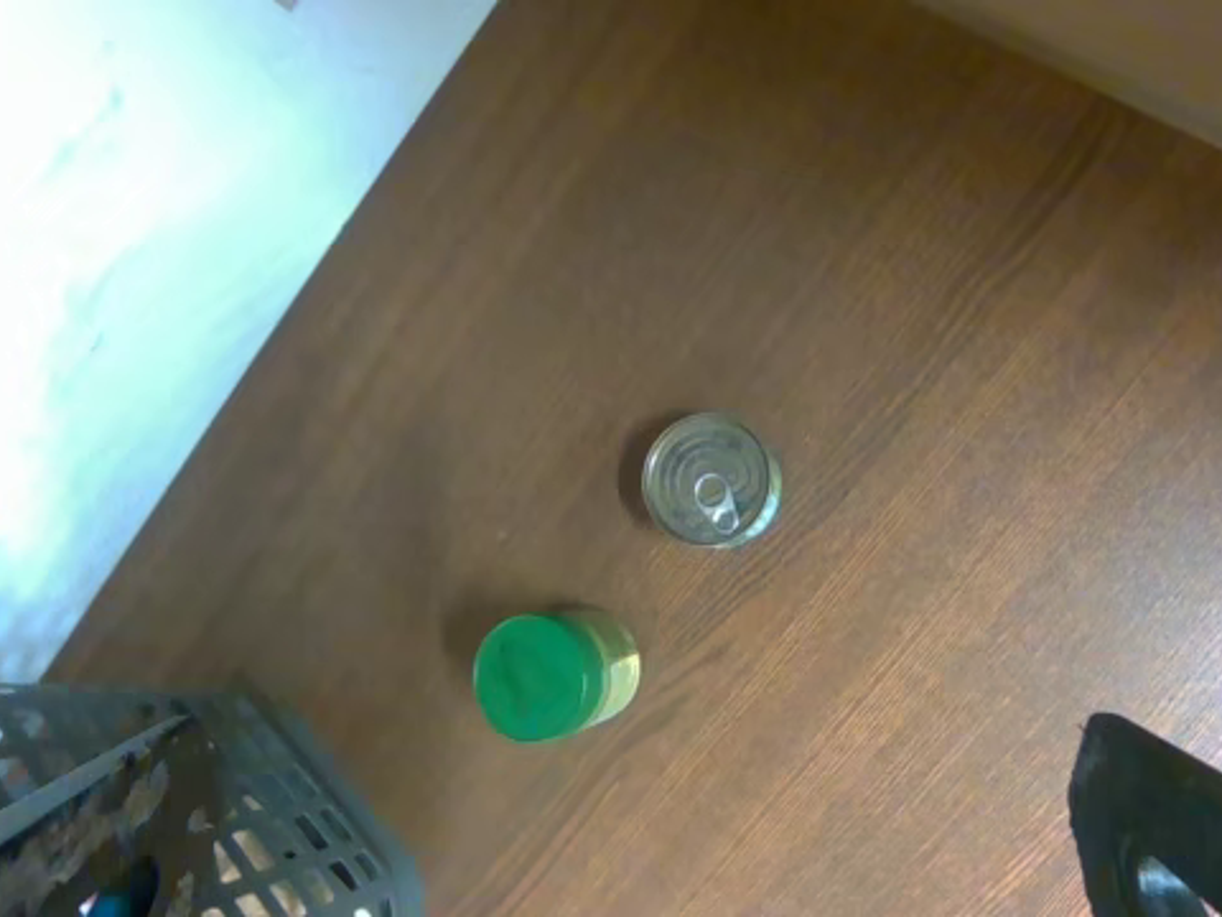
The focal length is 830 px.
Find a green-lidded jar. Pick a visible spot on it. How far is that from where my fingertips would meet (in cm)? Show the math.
Where the fingertips would meet: at (650, 759), depth ≈ 9.5 cm
Green-lidded jar: at (561, 663), depth ≈ 42.2 cm
Forward = object depth − fingertip depth = 42.2 − 9.5 = 32.7 cm
Right of the fingertips ≈ -4.6 cm
Down from the fingertips ≈ 7.1 cm
Total distance = √(forward² + right² + down²) = √(32.7² + (-4.6)² + 7.1²) = 33.8 cm
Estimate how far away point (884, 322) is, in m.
0.476
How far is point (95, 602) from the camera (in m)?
0.652
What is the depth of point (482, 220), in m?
0.579
